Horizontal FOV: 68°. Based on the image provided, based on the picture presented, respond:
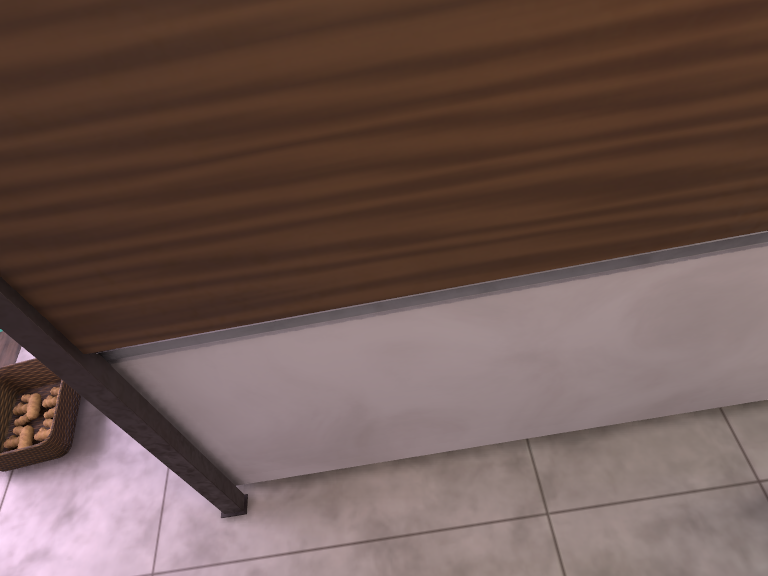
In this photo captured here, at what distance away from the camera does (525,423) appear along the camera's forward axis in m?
1.559

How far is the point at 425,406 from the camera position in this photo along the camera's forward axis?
4.682 feet

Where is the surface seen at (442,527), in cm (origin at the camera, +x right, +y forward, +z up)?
(16.1, 156.3, -65.8)

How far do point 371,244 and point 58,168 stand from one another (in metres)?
0.444

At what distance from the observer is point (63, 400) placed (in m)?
1.908

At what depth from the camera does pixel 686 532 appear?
145.7 centimetres

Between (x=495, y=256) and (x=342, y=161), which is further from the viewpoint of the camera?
(x=495, y=256)

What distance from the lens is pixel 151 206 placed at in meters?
0.802

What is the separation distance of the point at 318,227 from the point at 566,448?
1.143 m

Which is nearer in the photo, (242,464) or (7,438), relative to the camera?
(242,464)

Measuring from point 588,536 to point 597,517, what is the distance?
0.057m

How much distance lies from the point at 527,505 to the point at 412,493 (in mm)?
321

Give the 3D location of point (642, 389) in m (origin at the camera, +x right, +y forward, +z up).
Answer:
(0.669, 1.471, -0.263)

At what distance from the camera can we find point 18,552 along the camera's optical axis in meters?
1.720

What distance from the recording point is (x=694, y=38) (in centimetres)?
68.6

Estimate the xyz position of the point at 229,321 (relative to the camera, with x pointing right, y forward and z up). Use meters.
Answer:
(-0.277, 1.019, -0.060)

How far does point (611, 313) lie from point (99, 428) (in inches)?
66.66

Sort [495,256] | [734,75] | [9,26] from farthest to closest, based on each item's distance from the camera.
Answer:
1. [495,256]
2. [734,75]
3. [9,26]

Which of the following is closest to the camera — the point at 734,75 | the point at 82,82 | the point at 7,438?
the point at 82,82

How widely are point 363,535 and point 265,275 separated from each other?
3.189ft

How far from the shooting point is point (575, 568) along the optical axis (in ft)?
4.750

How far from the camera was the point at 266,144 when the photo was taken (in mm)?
742

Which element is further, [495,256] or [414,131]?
[495,256]
